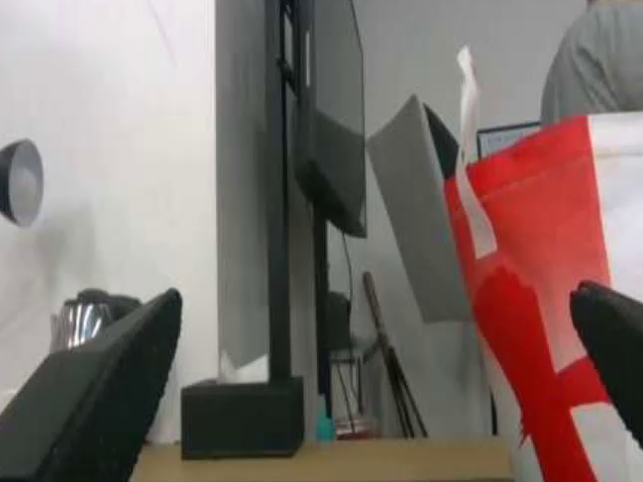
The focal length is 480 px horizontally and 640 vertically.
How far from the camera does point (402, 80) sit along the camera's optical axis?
3.39 metres

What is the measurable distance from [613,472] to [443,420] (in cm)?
331.0

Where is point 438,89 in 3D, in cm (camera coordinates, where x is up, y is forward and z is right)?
(78.4, 331.2, 81.0)

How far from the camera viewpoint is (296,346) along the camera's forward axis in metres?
1.30

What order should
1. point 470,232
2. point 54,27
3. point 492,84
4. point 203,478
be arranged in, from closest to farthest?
point 470,232
point 203,478
point 54,27
point 492,84

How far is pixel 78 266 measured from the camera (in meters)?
1.05

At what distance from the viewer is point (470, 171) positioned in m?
0.41

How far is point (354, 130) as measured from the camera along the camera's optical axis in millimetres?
1454

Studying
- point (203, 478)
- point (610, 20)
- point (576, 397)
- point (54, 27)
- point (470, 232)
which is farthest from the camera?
point (54, 27)

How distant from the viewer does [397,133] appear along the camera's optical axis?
1.91 metres

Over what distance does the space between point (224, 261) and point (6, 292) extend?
0.50 metres

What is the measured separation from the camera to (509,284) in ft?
1.26

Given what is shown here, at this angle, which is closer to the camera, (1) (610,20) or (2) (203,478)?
(2) (203,478)

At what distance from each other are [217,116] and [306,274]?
576mm

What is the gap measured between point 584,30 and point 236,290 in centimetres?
89.1

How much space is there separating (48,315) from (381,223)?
9.004ft

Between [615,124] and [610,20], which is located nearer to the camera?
[615,124]

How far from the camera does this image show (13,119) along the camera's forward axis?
1.12 m

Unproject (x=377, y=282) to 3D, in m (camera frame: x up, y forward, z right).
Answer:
(-0.233, 3.562, 0.421)

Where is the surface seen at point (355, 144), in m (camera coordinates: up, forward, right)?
(0.219, 1.472, 0.104)

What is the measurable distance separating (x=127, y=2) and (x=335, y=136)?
1.692 feet

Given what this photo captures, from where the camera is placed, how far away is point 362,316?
3329 mm

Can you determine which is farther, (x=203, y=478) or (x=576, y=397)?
(x=203, y=478)
